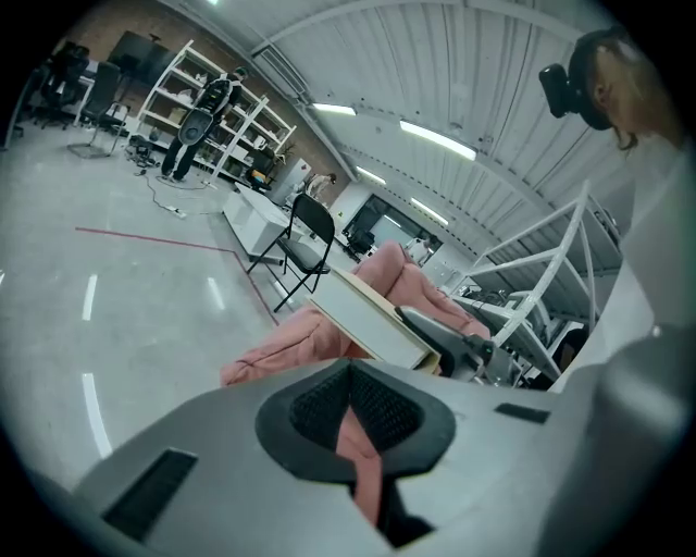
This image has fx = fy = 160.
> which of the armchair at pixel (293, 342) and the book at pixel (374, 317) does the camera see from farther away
the armchair
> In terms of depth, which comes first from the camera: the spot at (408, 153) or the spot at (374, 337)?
the spot at (374, 337)
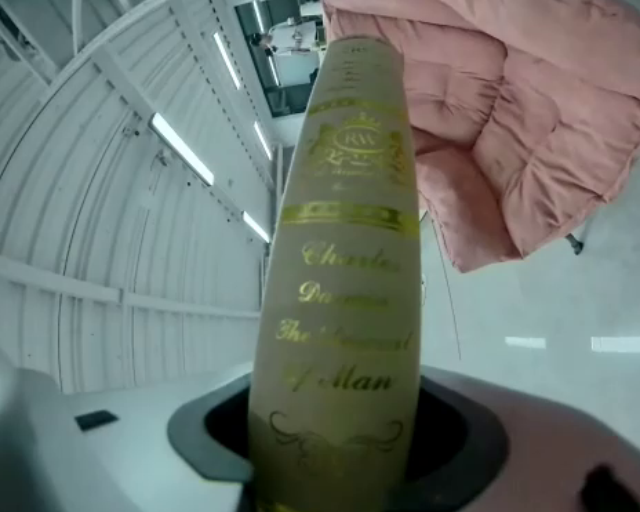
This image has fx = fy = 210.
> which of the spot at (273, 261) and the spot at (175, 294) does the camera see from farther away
the spot at (175, 294)
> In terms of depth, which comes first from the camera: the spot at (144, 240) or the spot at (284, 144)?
the spot at (144, 240)
